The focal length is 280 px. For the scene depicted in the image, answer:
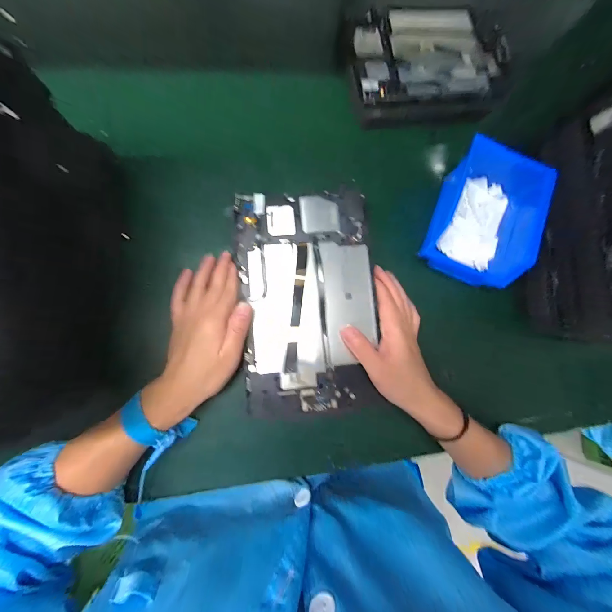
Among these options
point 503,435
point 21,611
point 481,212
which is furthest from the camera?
point 481,212

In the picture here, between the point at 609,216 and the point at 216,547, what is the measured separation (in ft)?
1.64

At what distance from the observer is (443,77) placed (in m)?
0.39

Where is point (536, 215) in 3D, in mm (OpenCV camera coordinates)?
(265, -104, 319)

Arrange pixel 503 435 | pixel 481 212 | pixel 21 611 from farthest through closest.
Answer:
pixel 481 212 > pixel 503 435 > pixel 21 611

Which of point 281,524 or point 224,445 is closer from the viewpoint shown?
point 281,524

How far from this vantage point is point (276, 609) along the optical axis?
19.0 centimetres

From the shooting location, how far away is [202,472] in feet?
0.99

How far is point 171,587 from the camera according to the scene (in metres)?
0.22

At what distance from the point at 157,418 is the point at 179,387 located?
3.3 cm

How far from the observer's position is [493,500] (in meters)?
0.27

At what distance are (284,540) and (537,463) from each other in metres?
0.25

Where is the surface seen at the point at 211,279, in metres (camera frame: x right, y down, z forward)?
(-0.104, -0.029, 0.307)

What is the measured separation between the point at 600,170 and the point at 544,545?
0.36m

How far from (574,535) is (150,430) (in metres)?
0.39

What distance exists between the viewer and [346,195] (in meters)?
0.32

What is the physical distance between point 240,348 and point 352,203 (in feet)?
0.66

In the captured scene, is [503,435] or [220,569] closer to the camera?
[220,569]

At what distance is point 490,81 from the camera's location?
1.312 ft

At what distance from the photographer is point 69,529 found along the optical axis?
22.4 centimetres

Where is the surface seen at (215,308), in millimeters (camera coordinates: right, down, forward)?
(-94, 3, 287)

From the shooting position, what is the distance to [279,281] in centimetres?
30.0

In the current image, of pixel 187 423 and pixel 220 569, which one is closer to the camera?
pixel 220 569
